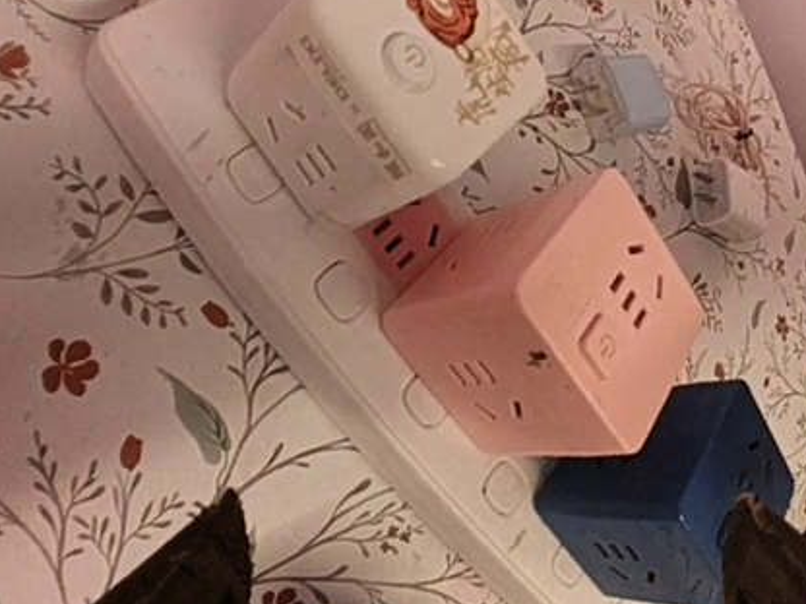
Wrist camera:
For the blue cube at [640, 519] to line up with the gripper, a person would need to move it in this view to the left.
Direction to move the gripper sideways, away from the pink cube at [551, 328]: left.
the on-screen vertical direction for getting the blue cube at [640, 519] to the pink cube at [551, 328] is up
